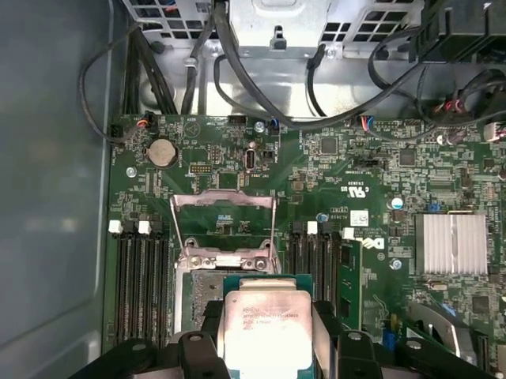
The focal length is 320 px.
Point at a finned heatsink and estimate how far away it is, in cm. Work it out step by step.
Location: (451, 245)
Opposite edges: (451, 214), (451, 274)
Size in the image = 274 − 214 = 60 px
True size ≈ 4.1 cm
Depth = focal length × true size / size in the image = 320 × 4.1 / 60 = 21.9 cm
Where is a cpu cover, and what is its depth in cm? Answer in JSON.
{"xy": [223, 200], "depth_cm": 23.0}
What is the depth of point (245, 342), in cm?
15.0
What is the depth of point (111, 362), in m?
0.10
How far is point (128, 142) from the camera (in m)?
0.23
